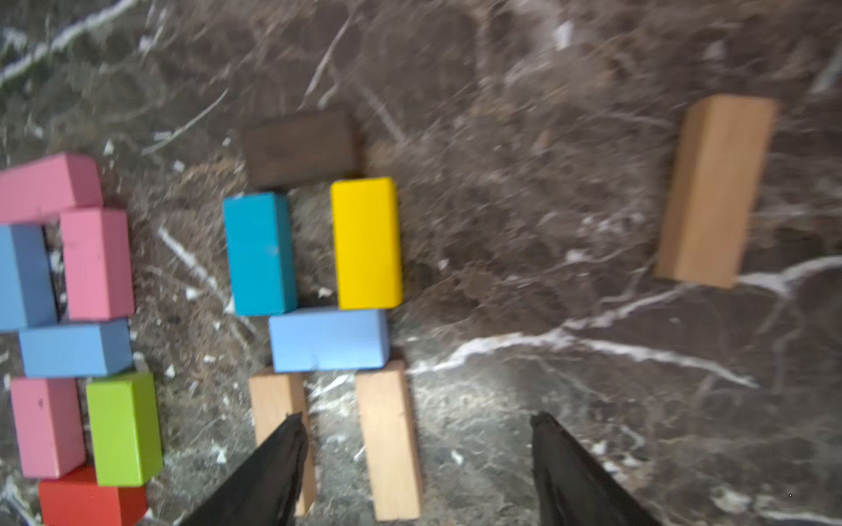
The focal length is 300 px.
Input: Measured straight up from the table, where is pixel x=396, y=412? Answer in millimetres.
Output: 15 millimeters
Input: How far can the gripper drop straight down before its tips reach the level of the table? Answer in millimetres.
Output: 68 millimeters
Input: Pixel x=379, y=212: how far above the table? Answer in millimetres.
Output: 16 millimeters
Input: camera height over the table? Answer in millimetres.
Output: 158 millimeters
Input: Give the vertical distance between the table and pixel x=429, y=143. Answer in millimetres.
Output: 0 millimeters
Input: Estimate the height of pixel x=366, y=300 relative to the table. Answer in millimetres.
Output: 15 millimeters
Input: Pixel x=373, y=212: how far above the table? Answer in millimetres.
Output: 16 millimeters
